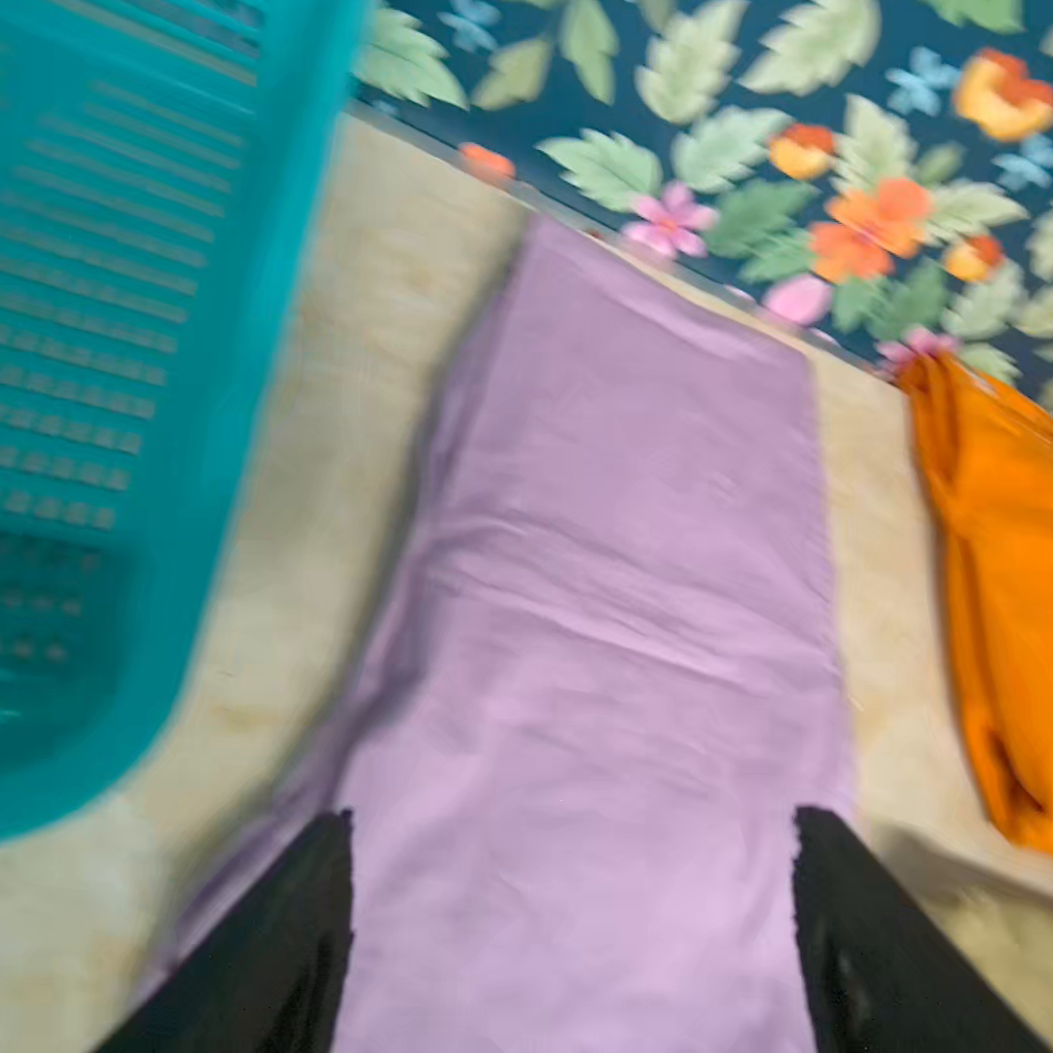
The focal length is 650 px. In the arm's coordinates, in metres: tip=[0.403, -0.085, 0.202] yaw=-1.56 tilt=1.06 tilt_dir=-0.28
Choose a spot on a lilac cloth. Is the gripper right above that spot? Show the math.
Lilac cloth: pixel (578, 743)
Going straight down, the gripper lands at: (373, 859)
Error right in the picture: about 0.080 m
Error up in the picture: about 0.041 m
Picture right, in the arm's axes = (cos(yaw), sin(yaw)) = (cos(-1.56), sin(-1.56)) = (0.011, -1.000)
Picture up, in the arm's axes = (-sin(yaw), cos(yaw)) = (1.000, 0.011)
Move = error right * picture right + error up * picture up = 0.080 * (0.011, -1.000) + 0.041 * (1.000, 0.011) = (0.042, -0.080) m
Target = tip + move = (0.403, -0.085) + (0.042, -0.080) = (0.445, -0.165) m
Length of the move = sqrt(0.042^2 + (-0.080)^2) = 0.090 m
Lined up (within 0.02 m)? 0.090 >= 0.02, so no
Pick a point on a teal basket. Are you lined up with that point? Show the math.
Teal basket: pixel (14, 93)
Going straight down, the gripper lands at: (373, 859)
Error right in the picture: about -0.203 m
Error up in the picture: about 0.284 m
Picture right, in the arm's axes = (cos(yaw), sin(yaw)) = (cos(-1.56), sin(-1.56)) = (0.011, -1.000)
Picture up, in the arm's axes = (-sin(yaw), cos(yaw)) = (1.000, 0.011)
Move = error right * picture right + error up * picture up = -0.203 * (0.011, -1.000) + 0.284 * (1.000, 0.011) = (0.282, 0.206) m
Target = tip + move = (0.403, -0.085) + (0.282, 0.206) = (0.685, 0.121) m
Length of the move = sqrt(0.282^2 + 0.206^2) = 0.349 m
Lined up (within 0.02 m)? 0.349 >= 0.02, so no
